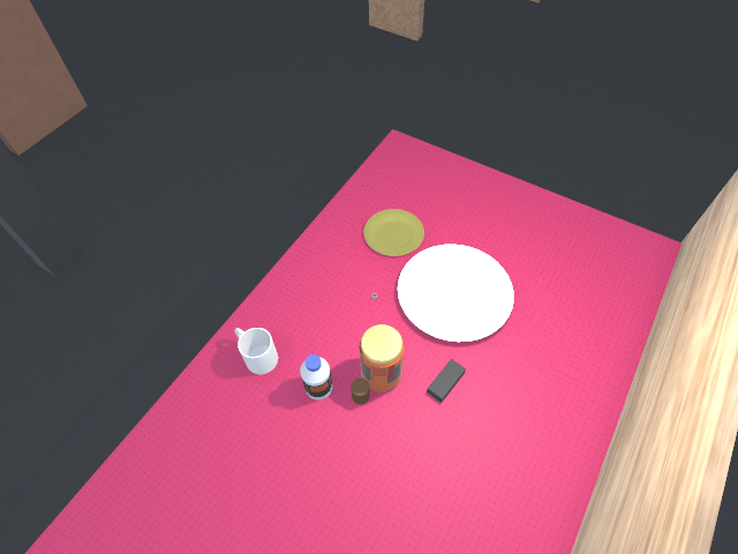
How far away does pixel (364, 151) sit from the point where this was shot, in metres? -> In camera coordinates, pixel (364, 151) has a depth of 2.73 metres.
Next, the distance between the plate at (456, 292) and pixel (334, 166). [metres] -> The real-world distance between the plate at (456, 292) and pixel (334, 166) is approximately 1.60 metres.
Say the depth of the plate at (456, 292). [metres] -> Looking through the camera, the plate at (456, 292) is about 1.23 metres away.
